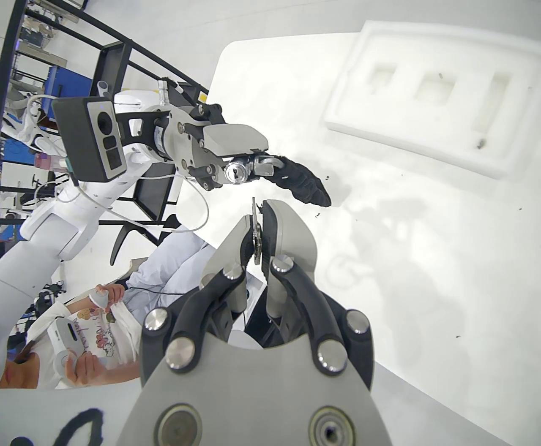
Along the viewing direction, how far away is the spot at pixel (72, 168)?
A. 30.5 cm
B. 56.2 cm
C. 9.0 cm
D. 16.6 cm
D.

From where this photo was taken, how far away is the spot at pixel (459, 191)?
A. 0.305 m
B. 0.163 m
A.

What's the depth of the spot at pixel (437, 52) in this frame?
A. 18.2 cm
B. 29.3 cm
B.

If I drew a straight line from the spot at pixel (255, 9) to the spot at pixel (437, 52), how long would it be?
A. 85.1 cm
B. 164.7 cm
B.

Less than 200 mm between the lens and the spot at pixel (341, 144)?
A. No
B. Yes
A.

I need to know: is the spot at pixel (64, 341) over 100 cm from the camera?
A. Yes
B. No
B.

